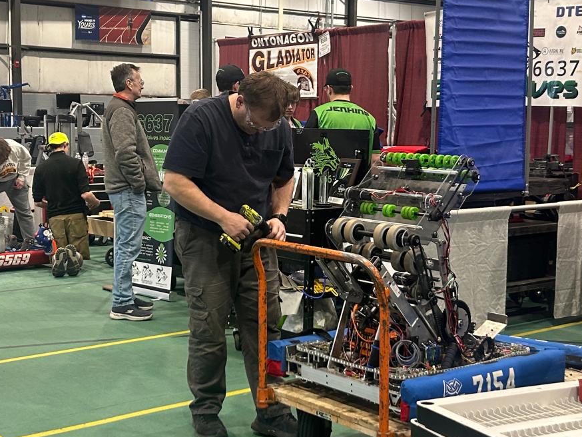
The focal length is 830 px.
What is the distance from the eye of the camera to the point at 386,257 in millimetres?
3704

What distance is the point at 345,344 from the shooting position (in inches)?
147

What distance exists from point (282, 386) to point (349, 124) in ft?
8.10

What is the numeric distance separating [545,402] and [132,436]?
2.12 metres

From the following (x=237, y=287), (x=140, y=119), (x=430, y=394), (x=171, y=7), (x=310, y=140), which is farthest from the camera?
(x=171, y=7)

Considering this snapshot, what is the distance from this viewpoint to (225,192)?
384 centimetres

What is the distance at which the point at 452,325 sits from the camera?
12.3 ft

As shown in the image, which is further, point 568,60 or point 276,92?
point 568,60

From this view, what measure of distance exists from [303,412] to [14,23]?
1634 cm

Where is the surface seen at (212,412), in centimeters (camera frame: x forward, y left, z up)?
(403, 38, -94)

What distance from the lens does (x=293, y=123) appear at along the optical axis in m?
6.50

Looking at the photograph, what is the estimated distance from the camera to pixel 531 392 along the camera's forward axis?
2790 millimetres

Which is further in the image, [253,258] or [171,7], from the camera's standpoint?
[171,7]

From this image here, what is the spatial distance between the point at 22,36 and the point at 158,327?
1405cm

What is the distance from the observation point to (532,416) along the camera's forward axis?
2706 mm

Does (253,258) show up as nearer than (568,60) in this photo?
Yes

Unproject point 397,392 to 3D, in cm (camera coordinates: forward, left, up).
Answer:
(338, -43, -70)

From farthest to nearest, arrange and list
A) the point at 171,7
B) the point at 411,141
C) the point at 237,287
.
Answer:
the point at 171,7 → the point at 411,141 → the point at 237,287

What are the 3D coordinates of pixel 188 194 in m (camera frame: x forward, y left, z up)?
(3.68, 0.45, 0.11)

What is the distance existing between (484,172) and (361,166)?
1.73 metres

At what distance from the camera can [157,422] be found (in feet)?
14.1

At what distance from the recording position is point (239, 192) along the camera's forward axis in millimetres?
3858

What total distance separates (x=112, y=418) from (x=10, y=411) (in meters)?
0.57
